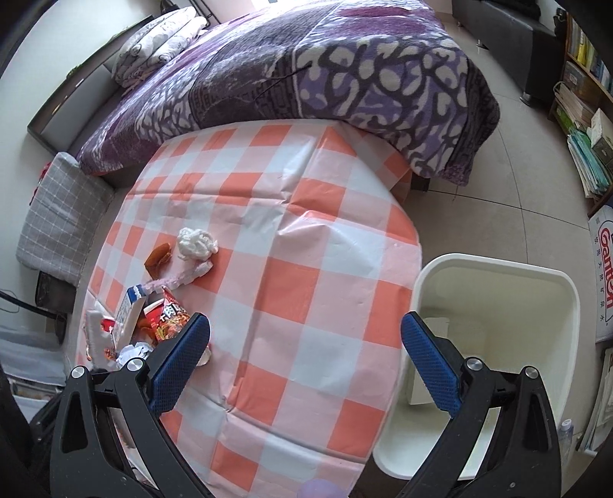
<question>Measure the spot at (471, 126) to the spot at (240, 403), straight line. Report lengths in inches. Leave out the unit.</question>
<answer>19.3</answer>
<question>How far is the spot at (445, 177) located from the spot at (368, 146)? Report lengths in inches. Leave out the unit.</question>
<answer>5.8</answer>
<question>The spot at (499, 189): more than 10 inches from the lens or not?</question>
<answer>Yes</answer>
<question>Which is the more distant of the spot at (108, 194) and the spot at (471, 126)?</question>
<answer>spot at (108, 194)</answer>
